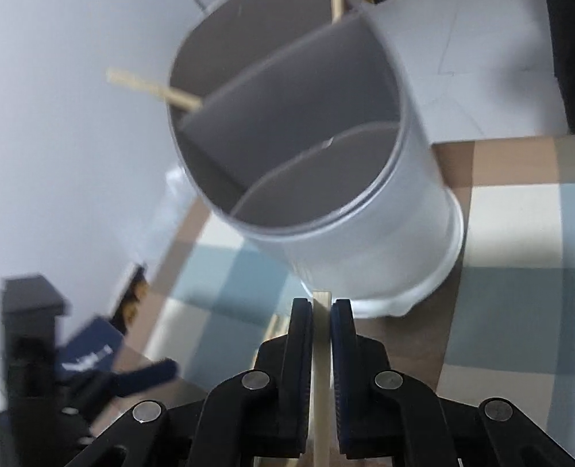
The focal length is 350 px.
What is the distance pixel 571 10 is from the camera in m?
0.174

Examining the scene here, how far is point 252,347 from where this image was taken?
236 mm

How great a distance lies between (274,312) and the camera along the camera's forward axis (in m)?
0.243

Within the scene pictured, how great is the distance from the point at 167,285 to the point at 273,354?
26.1 cm

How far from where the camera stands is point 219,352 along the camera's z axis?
0.248 metres

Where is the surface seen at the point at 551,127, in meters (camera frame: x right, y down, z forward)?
(0.615, -0.247, 0.633)

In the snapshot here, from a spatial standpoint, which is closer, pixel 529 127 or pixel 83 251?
pixel 529 127

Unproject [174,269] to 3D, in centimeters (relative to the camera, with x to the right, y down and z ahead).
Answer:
(-11.1, 3.6, 33.4)

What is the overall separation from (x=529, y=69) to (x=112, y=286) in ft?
4.655

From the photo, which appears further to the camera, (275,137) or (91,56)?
(91,56)

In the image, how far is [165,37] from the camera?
1.030 meters

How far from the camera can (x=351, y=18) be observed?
0.129 m

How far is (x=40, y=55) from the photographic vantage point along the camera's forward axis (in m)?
0.734

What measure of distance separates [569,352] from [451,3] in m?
1.560

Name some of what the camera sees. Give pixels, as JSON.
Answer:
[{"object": "divided holder", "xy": [370, 222]}]

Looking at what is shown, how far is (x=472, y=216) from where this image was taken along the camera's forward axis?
0.655 ft

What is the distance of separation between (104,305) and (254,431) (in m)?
1.117

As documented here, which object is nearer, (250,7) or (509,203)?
(250,7)
